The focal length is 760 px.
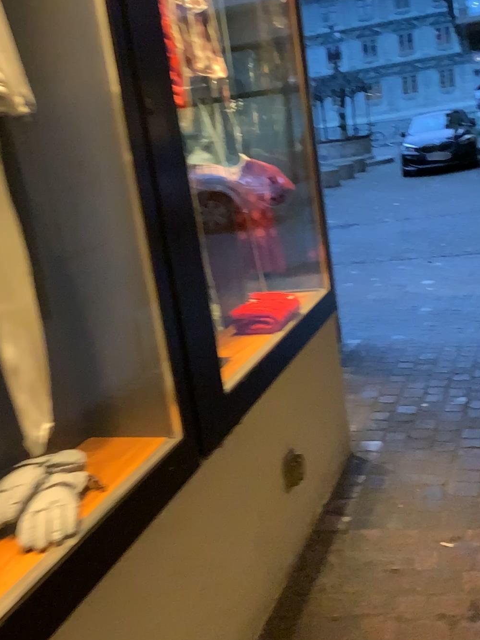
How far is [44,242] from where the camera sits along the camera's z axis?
1.60 metres

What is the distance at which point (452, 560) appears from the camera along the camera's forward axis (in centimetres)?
227

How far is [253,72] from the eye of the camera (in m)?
3.94

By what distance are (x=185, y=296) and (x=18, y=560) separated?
0.69 meters

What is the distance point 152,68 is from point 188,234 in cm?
38

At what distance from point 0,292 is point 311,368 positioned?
1.28 metres

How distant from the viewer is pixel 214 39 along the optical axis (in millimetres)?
2479

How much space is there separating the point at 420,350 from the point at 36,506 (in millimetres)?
3193

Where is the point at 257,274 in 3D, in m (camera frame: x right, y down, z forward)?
(0.07, -0.17, 2.91)

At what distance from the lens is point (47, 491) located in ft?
4.78

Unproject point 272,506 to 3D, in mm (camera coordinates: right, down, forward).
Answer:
(91, 531, 2204)

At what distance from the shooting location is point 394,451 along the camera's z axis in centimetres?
307

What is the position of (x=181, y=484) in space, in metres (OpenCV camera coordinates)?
(-0.13, 0.37, 1.73)

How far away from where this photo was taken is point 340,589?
7.29ft

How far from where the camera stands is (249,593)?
6.68 ft

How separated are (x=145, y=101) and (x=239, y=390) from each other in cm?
77

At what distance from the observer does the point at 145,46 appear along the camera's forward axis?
167cm
